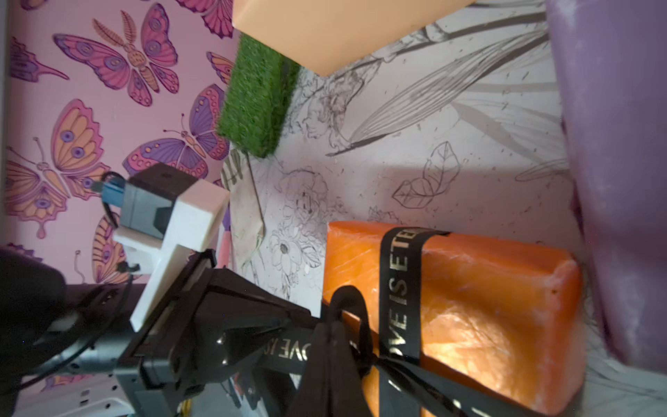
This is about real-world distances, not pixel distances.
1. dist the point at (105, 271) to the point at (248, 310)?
From the point at (105, 271) to the point at (248, 310) it is 62.6 cm.
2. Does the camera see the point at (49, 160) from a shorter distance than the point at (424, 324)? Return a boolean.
false
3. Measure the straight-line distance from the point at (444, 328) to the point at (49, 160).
distance from the point at (444, 328) to the point at (49, 160) is roughly 73.0 cm
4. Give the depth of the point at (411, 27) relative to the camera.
The image puts the point at (411, 27) at a depth of 22.0 cm.
